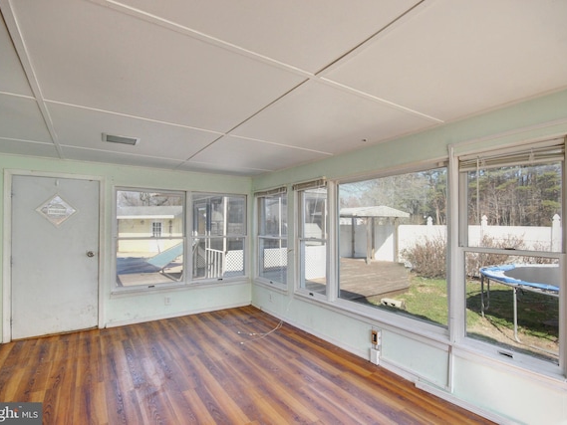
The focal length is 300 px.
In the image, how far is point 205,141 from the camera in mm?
3044

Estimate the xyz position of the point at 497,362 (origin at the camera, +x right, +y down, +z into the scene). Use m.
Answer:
(1.55, 1.08, 2.11)

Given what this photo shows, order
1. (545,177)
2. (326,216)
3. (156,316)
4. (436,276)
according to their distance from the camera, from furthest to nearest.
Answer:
1. (156,316)
2. (326,216)
3. (436,276)
4. (545,177)

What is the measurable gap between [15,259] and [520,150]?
210 inches

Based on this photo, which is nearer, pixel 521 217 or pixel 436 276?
pixel 521 217

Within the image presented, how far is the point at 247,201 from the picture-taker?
5.45 meters

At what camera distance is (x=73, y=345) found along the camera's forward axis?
361 cm

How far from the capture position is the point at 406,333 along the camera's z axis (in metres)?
2.75

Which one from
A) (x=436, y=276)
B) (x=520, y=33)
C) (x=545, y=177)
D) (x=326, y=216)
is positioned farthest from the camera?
(x=326, y=216)

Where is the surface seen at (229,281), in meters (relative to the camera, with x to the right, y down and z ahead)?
(-0.91, 1.18, 5.17)

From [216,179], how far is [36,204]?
7.83ft

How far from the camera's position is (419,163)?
2.70 meters

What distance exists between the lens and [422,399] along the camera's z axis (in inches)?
95.1

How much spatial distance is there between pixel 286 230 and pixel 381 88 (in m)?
3.03

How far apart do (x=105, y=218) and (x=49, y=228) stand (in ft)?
2.04

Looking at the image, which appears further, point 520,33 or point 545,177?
point 545,177

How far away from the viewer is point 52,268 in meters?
3.95

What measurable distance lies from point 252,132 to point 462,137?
69.5 inches

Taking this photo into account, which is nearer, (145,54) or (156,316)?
(145,54)

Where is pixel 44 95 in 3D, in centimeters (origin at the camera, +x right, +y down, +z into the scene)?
(-152, -75, 196)

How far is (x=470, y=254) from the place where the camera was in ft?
7.87

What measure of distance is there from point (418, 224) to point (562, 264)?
1102 mm

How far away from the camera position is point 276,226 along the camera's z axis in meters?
4.91
